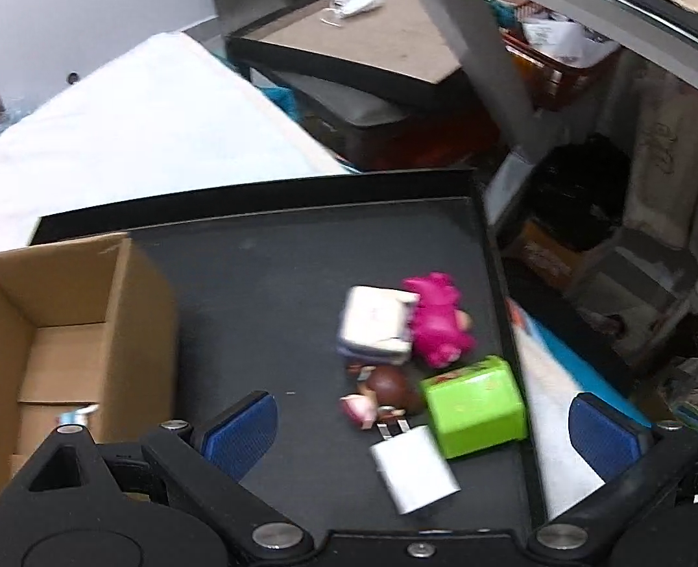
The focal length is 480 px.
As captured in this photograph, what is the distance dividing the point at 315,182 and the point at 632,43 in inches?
9.81

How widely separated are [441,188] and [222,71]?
344mm

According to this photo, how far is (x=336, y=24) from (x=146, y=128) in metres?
0.330

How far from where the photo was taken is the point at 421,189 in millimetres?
379

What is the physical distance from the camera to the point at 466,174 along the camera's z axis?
1.201ft

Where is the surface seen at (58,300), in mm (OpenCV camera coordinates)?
(-218, 12, 314)

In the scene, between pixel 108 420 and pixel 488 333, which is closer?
pixel 108 420

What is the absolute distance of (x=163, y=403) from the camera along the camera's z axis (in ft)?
0.905

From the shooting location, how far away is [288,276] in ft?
1.183

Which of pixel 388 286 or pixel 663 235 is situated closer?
pixel 388 286

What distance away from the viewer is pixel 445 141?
667 mm

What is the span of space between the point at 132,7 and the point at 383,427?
1.591 metres

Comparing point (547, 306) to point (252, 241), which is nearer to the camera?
point (252, 241)

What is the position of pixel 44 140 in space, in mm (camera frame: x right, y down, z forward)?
(-410, -183, 528)

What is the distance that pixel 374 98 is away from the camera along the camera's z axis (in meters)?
0.514

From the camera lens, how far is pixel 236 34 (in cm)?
60.1

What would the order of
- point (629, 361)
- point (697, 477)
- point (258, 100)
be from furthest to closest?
point (629, 361)
point (258, 100)
point (697, 477)

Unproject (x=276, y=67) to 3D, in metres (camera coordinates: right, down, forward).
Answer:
(-0.101, -0.275, 0.575)

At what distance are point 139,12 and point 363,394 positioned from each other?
5.170 ft

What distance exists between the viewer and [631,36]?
0.192m

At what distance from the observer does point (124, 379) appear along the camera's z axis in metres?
0.240

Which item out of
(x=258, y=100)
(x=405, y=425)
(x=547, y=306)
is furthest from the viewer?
(x=547, y=306)

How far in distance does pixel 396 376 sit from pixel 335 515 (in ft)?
0.307
